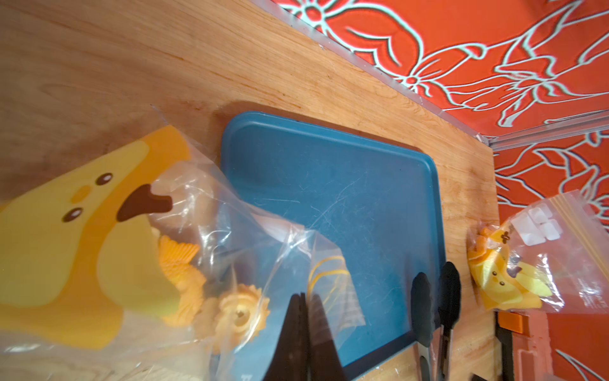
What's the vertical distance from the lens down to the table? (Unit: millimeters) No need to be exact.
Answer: ~205 mm
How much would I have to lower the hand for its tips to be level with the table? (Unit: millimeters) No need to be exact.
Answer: ~120 mm
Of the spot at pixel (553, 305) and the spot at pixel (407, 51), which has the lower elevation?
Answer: the spot at pixel (407, 51)
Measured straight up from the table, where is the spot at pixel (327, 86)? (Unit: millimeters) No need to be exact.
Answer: ~0 mm
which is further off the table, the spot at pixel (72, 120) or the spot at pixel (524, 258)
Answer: the spot at pixel (524, 258)
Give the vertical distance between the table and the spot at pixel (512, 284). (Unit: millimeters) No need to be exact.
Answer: ~62 mm
